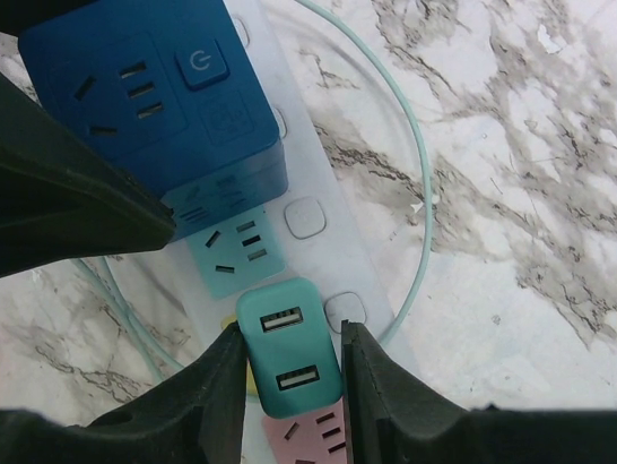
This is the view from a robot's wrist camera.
### Does nudging the blue plug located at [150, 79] on its right side, as the camera sees it, move it closer or farther, relative to the teal outlet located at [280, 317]?
Farther.

### Which side edge, left or right, could the blue plug reach only after the longer sideways trip?
Right.

### If the photo is trimmed a little at a time from the top, which of the teal outlet or the blue plug gets cut off first?
The blue plug.

